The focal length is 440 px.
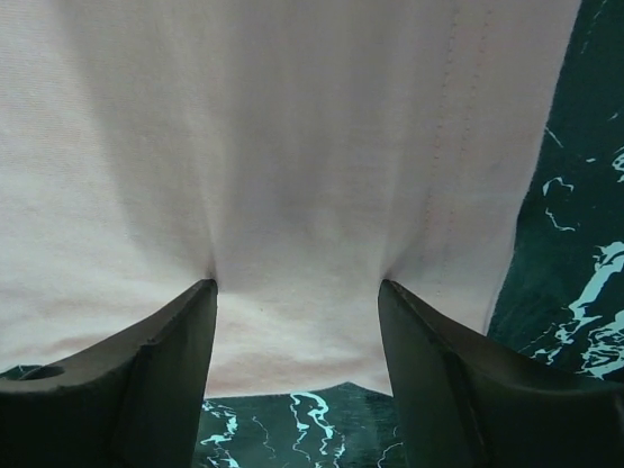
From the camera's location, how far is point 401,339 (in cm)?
11.8

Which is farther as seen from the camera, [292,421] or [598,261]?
[292,421]

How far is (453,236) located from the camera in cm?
14.0

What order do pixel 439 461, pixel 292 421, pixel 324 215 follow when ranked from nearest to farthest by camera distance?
pixel 439 461, pixel 324 215, pixel 292 421

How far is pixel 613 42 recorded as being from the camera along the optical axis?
0.10 metres

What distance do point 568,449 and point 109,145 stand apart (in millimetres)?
125

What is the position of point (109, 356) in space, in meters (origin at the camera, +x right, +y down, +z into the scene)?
(-0.039, 0.023, 0.083)

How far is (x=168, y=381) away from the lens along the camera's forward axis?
9.5cm

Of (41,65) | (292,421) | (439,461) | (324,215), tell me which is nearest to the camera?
(439,461)

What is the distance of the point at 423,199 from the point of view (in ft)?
0.43

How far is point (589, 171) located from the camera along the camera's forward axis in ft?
0.40

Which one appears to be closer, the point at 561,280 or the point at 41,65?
the point at 41,65

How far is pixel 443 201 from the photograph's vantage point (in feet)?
0.43

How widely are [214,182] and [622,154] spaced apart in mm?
112

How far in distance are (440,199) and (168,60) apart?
83 mm

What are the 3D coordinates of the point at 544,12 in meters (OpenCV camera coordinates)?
(0.050, -0.048, 0.095)

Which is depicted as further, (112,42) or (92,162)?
(92,162)

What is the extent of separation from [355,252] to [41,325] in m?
0.14

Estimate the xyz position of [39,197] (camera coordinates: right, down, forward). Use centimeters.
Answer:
(-8.7, -1.2, 13.7)

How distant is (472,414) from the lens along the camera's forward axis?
71 millimetres

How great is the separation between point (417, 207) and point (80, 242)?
0.372 ft

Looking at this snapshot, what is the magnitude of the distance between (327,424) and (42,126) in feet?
0.65

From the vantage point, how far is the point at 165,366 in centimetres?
9.3
